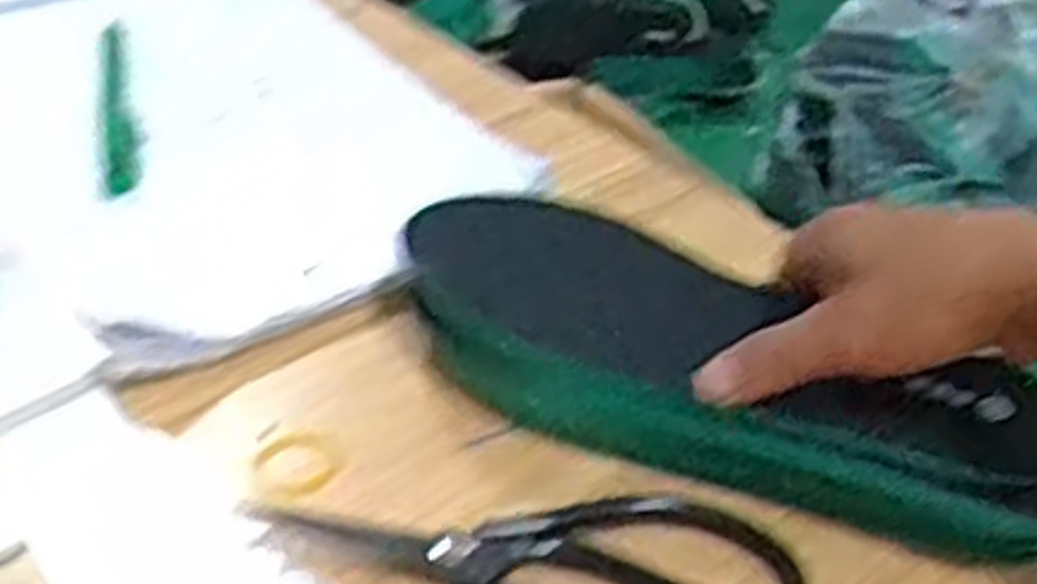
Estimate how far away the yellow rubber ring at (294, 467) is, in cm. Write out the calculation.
Edge pixels: (249, 463), (340, 463)
Actual span ≈ 3.2 cm
Apparent span = 340 − 249 = 91 px
Focal length ≈ 1370 px
Distance from the camera = focal length × actual span / apparent span = 1370 × 3.2 / 91 = 48.2 cm
